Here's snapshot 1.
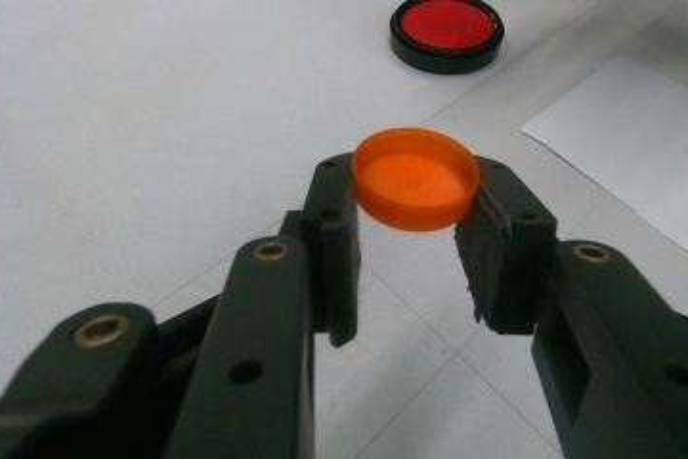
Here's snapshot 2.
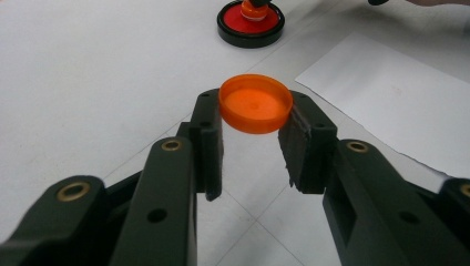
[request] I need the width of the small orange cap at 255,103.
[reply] I'd say 1.2 in.
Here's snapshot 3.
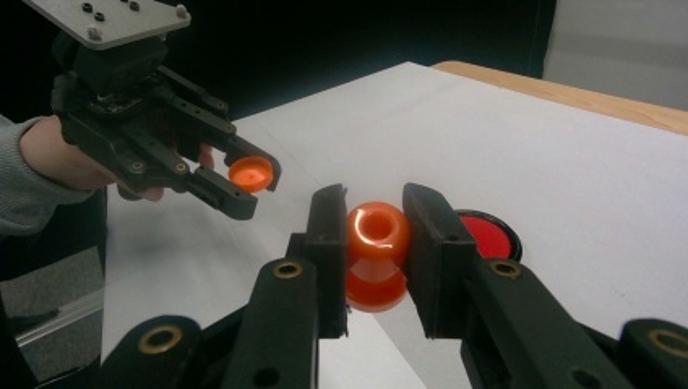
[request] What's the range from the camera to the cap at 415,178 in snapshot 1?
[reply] 4.4 in from the camera.
